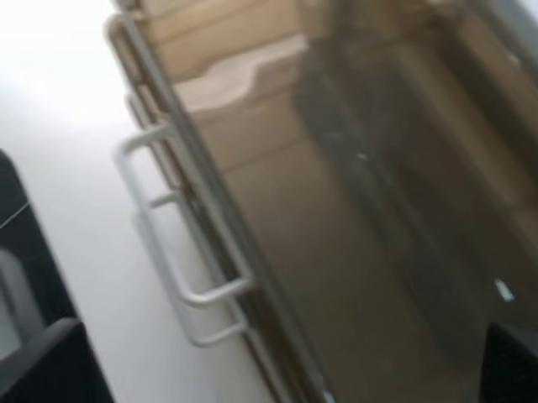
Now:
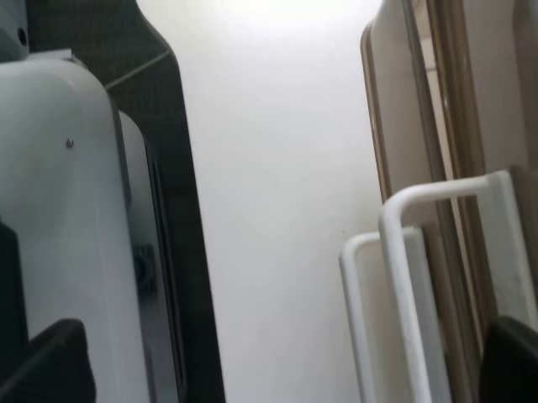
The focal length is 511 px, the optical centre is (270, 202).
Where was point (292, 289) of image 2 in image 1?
[157, 289]
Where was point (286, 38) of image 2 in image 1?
[108, 108]
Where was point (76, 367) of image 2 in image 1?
on the gripper
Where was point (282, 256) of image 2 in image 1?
[143, 266]
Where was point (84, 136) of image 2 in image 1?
out of view
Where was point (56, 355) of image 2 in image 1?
on the gripper
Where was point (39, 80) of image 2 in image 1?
out of view
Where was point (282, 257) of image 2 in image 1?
[143, 266]
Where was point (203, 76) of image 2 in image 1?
[48, 149]
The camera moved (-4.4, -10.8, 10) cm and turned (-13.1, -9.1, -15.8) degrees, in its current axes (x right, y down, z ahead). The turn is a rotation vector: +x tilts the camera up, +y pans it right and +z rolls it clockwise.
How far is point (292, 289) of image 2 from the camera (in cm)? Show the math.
Same point in image 1: (157, 289)
Lens distortion: small
Corrected for the turn = (157, 289) rotated by (13.1, 9.1, 15.8) degrees = (237, 150)
Parallax in y = 150 − 289 = -139 px
Pixels from centre = 150 − 202 = -52 px
Depth = (focal length × move down − pixels from centre × move ahead) / parallax = (511 × (-10.8) − (-52) × 10) / (-139) = (-5518.8 − (-520)) / (-139) = -4998.8 / (-139) = 36.0 cm
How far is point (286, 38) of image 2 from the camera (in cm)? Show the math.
Same point in image 1: (108, 108)
Lens distortion: small
Corrected for the turn = (108, 108) rotated by (13.1, 9.1, 15.8) degrees = (233, -46)
Parallax in y = -46 − 38 = -84 px
Pixels from centre = -46 − 202 = -248 px
Depth = (focal length × move down − pixels from centre × move ahead) / parallax = (511 × (-10.8) − (-248) × 10) / (-84) = (-5518.8 − (-2480)) / (-84) = -3038.8 / (-84) = 36.2 cm
